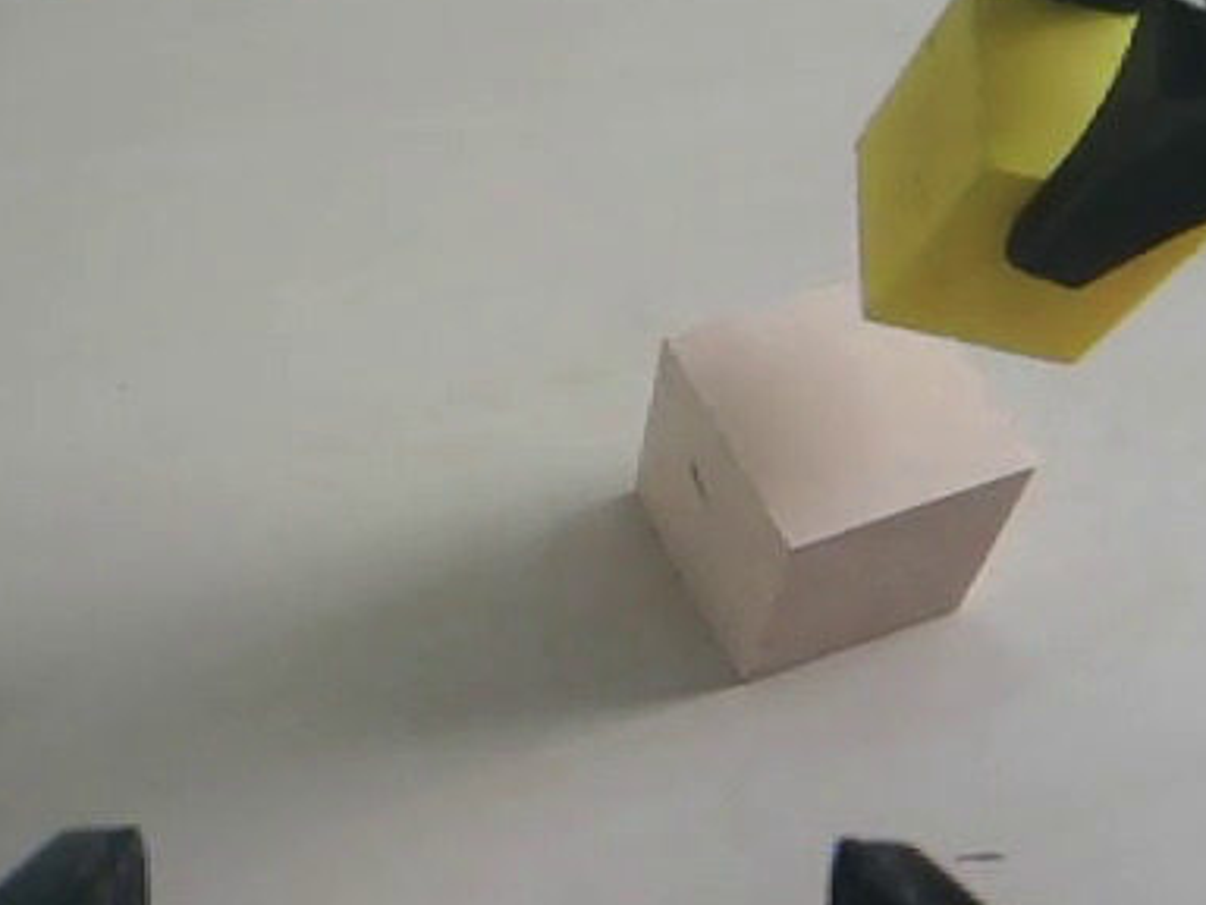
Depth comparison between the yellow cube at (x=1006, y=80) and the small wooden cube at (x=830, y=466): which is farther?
small wooden cube
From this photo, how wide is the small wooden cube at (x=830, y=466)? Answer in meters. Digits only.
0.110
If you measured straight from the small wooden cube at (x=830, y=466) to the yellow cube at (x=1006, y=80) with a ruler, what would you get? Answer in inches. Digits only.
4.9
